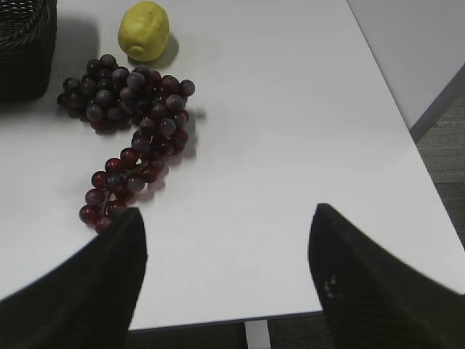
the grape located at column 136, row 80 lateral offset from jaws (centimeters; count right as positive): -10.5
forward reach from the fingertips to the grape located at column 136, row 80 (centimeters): 32.7
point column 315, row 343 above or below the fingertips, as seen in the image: below
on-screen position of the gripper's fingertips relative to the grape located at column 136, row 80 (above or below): below
